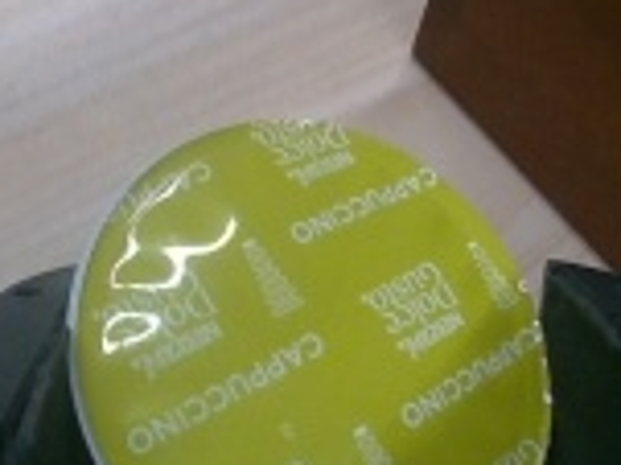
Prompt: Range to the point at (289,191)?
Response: Maybe 87 millimetres.

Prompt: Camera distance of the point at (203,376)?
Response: About 77 millimetres from the camera.

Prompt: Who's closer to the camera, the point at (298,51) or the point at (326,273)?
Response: It looks like the point at (326,273) is nearer.

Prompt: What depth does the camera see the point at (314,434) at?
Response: Around 77 millimetres.

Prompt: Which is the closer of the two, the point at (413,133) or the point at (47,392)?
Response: I'd say the point at (47,392).

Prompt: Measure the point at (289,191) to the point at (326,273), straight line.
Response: Just about 9 millimetres.

